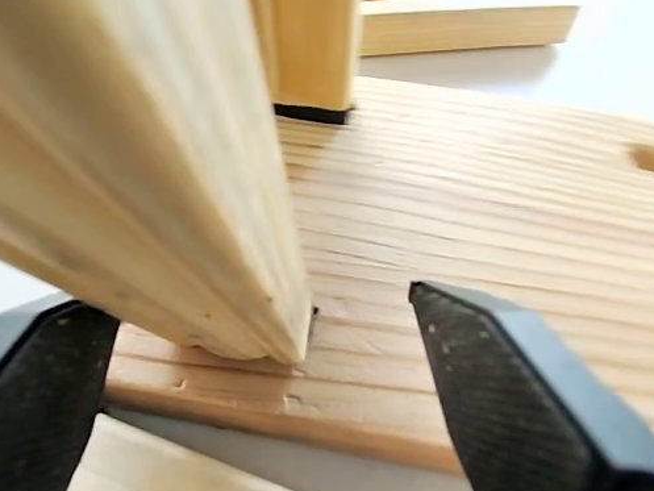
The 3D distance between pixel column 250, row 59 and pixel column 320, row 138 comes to 11.3 centimetres.
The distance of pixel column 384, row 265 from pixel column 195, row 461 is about 7.9 centimetres.
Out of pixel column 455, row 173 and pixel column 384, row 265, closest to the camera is pixel column 384, row 265.
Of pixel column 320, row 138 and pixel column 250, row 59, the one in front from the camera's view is pixel column 250, row 59.
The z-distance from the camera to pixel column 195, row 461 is 9.6 centimetres.
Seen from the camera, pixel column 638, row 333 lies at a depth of 12.5 centimetres.
